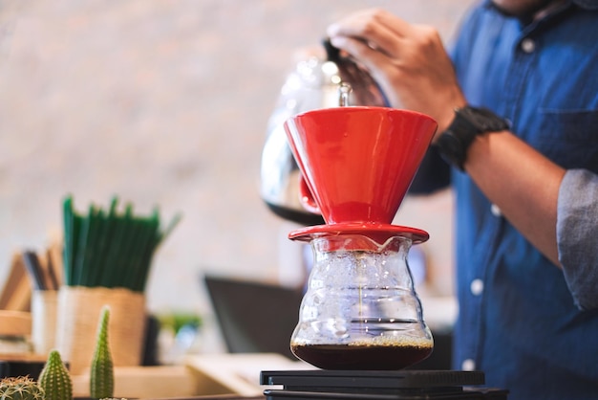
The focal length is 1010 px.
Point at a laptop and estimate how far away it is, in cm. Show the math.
Pixel: (254, 314)
Opposite edges: (203, 281), (291, 333)
Size in the image = √((291 − 203)² + (333 − 281)²) = 102 px
Actual size ≈ 15.0 cm
Distance from the camera = focal length × actual size / size in the image = 1010 × 15.0 / 102 = 148.5 cm
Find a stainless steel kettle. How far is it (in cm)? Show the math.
Pixel: (300, 100)
Opposite edges: (269, 207), (340, 54)
Size in the image = √((340 − 269)² + (207 − 54)²) = 169 px
Actual size ≈ 17.7 cm
Distance from the camera = focal length × actual size / size in the image = 1010 × 17.7 / 169 = 105.8 cm
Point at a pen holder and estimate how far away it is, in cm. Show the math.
Pixel: (88, 320)
Opposite edges: (56, 325), (144, 324)
Size in the image = √((144 − 56)² + (325 − 324)²) = 88 px
Actual size ≈ 9.3 cm
Distance from the camera = focal length × actual size / size in the image = 1010 × 9.3 / 88 = 106.7 cm
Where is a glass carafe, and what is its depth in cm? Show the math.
Pixel: (361, 306)
Opposite edges: (353, 235), (367, 369)
Size in the image = √((367 − 353)² + (369 − 235)²) = 135 px
Actual size ≈ 10.6 cm
Distance from the camera = focal length × actual size / size in the image = 1010 × 10.6 / 135 = 79.3 cm
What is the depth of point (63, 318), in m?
1.075
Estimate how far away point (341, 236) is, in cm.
79.5
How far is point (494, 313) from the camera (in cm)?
115.3
